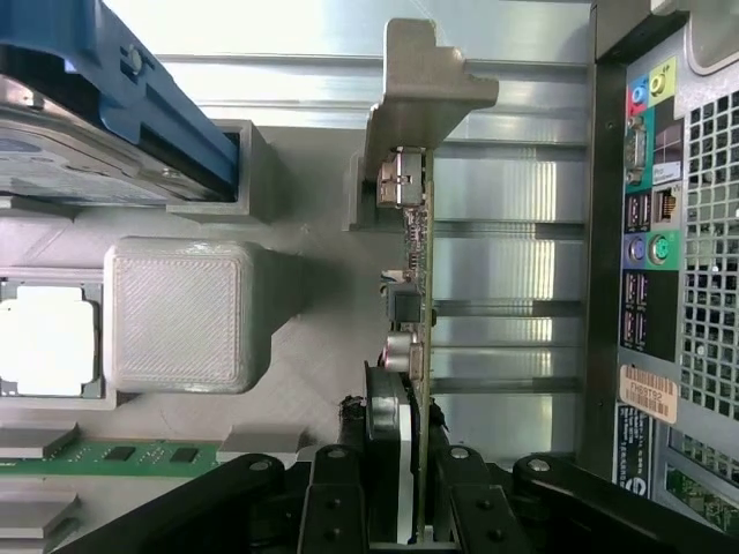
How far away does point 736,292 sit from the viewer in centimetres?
15.1

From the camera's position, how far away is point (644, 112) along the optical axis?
197 mm

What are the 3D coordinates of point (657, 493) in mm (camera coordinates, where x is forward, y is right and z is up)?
(215, 139, -101)

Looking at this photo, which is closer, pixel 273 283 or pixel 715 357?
pixel 273 283

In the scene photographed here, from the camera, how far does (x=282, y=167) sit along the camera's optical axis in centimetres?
21.8

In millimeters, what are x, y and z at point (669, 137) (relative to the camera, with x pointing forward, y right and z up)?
(182, 122, 59)

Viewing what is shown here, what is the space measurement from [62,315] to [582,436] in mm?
250

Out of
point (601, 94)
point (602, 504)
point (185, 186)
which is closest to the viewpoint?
point (602, 504)

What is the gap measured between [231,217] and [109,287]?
0.374 ft

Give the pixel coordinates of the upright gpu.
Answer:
[422, 289]

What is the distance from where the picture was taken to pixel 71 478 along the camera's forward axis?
7.57 inches

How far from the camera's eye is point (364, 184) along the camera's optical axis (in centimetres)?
18.3

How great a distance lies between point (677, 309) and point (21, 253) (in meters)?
0.291

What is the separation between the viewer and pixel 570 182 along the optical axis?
229 mm

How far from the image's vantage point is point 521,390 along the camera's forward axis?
9.19 inches

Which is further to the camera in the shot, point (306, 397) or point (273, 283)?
point (306, 397)

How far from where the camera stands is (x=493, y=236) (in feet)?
0.754

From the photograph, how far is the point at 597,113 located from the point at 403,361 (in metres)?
0.159
